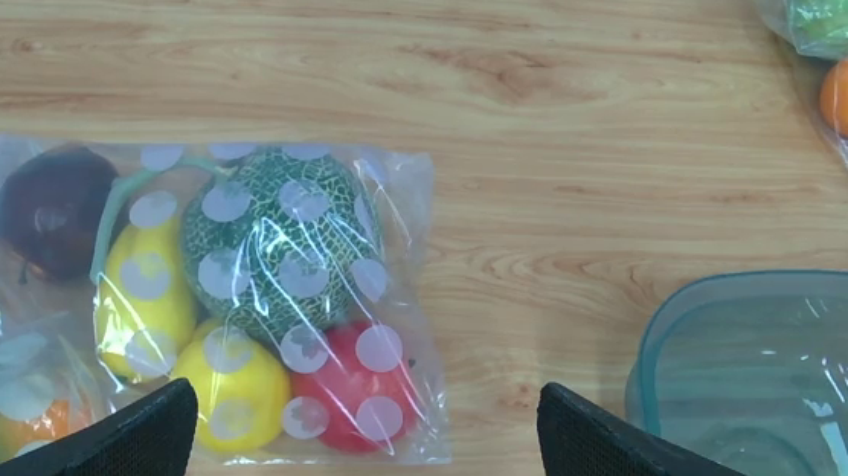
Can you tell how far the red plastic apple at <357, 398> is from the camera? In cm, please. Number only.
32.4
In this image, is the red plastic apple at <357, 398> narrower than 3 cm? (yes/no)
no
